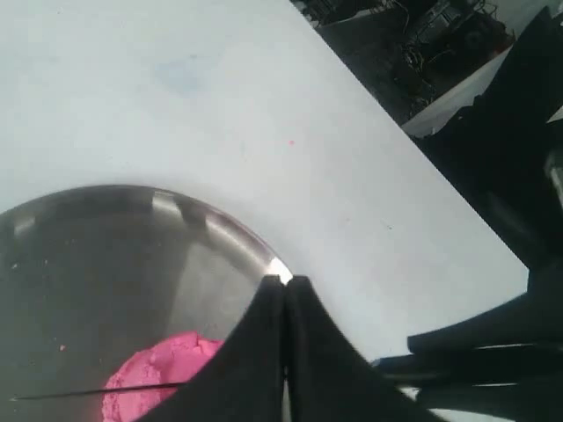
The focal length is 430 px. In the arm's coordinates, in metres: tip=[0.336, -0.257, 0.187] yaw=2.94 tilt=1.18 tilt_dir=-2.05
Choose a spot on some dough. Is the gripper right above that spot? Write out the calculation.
Dough: at (163, 373)
Going straight down, the gripper lands: below the image
Offset right in the image ≈ 0.011 m
Offset up in the image ≈ 0.024 m
Image right, in the arm's axes = (cos(yaw), sin(yaw)) = (cos(2.94), sin(2.94)) = (-0.980, 0.200)
Image up, in the arm's axes = (-sin(yaw), cos(yaw)) = (-0.200, -0.980)
Move = offset right × image right + offset up × image up = 0.011 × (-0.980, 0.200) + 0.024 × (-0.200, -0.980) = (-0.016, -0.021) m
New position = tip + move = (0.336, -0.257) + (-0.016, -0.021) = (0.320, -0.278) m
Length of the move = √((-0.016)² + (-0.021)²) = 0.026 m
Lined up (within 0.02 m)? 0.026 ≥ 0.02, so no
